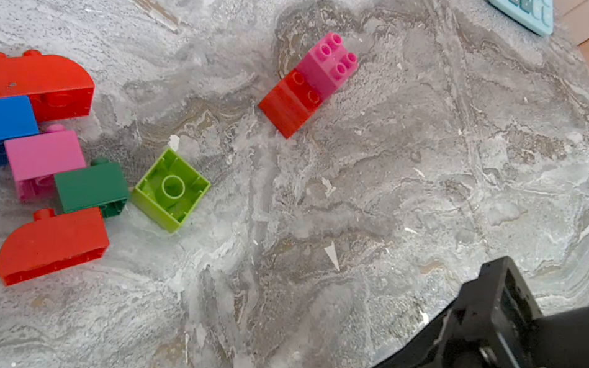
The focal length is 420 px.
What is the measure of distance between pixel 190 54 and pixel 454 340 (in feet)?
0.76

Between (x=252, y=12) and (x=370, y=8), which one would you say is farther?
(x=370, y=8)

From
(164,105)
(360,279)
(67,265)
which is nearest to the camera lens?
(67,265)

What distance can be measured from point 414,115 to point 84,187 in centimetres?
29.6

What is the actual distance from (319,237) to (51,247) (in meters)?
0.17

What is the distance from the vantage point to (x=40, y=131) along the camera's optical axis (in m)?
0.22

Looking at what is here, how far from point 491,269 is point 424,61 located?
269mm

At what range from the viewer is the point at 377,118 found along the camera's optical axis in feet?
1.20

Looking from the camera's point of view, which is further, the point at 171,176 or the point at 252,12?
the point at 252,12

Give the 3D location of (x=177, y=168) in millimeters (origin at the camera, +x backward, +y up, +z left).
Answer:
(-238, 8, 68)

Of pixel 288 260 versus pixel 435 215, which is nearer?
pixel 288 260

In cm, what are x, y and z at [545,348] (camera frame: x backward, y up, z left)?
(-18.4, -6.7, -10.8)

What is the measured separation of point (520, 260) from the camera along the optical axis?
16.07 inches

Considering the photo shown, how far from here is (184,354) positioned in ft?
0.73

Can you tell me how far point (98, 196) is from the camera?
198 mm

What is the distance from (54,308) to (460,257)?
1.025 ft

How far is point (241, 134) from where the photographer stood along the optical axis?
0.952ft

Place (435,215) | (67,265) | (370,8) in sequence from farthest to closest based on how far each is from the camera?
(370,8) → (435,215) → (67,265)

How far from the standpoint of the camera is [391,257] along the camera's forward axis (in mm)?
326

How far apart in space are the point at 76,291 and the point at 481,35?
1.573ft

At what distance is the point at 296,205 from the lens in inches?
11.62

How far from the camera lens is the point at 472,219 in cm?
39.0

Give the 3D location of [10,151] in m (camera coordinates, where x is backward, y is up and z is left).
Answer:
(-0.184, 0.014, 0.131)
